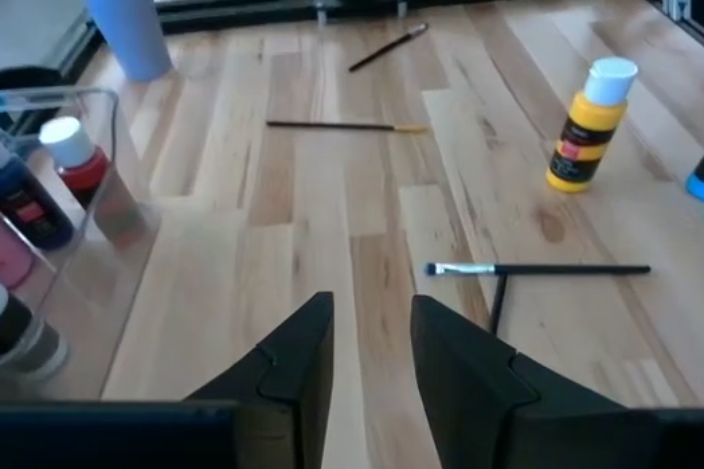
Length of the small yellow bottle seen at <598, 106> in centimeters? Answer in a sentence. My estimate is 10.1cm.
What's the actual width across the small yellow bottle seen at <598, 106> in centimeters? Answer in a sentence. I'd put it at 3.3cm.
Compute the depth of the small yellow bottle seen at <598, 106> in camera coordinates. (Unit: centimeters) Answer in a sentence. Its depth is about 29.4cm.
